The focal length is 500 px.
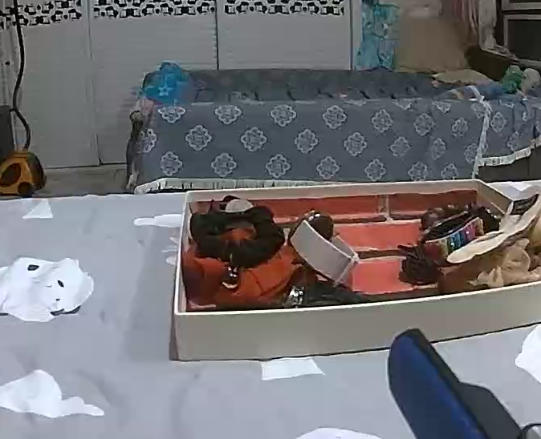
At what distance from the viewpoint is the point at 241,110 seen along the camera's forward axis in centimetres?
155.8

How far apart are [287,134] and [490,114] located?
2.685 feet

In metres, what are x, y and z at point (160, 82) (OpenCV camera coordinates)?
(-0.623, -0.800, 2.739)

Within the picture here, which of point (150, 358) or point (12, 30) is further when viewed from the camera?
point (12, 30)

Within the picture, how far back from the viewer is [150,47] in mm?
3284

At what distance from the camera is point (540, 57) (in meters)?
2.952

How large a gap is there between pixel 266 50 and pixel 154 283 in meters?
3.331

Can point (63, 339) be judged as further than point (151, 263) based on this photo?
No

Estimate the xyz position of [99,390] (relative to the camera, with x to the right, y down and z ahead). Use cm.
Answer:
(-9.2, 9.7, 25.2)

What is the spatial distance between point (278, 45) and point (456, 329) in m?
3.424

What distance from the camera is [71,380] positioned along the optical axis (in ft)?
0.843

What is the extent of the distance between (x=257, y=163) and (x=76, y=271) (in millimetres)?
1260

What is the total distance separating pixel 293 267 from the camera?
1.138ft

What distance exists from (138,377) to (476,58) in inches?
147.87

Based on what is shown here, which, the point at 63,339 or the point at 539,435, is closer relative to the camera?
the point at 539,435

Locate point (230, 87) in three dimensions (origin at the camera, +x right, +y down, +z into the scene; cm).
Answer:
(-24.3, -84.6, 309.3)

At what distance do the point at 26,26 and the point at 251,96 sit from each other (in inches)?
68.55

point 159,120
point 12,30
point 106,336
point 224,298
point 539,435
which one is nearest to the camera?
point 539,435

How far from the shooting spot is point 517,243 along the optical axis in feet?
1.195

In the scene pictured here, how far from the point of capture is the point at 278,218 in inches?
19.95

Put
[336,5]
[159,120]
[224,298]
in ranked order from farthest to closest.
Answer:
[336,5] > [159,120] > [224,298]

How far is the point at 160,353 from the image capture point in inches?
11.42

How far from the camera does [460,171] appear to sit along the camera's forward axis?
1778 mm
